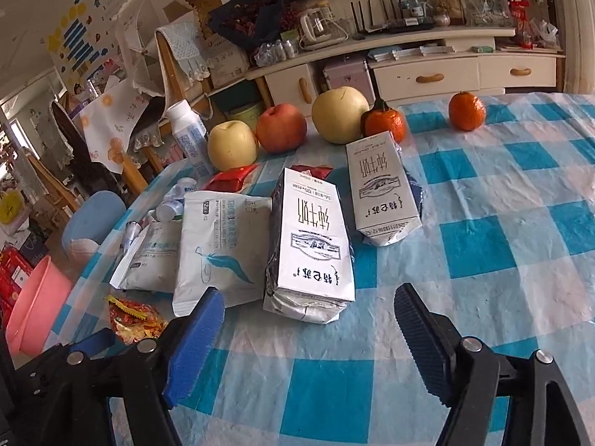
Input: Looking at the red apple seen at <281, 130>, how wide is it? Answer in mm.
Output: 76 millimeters
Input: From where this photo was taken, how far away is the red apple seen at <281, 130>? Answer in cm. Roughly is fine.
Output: 38 centimeters
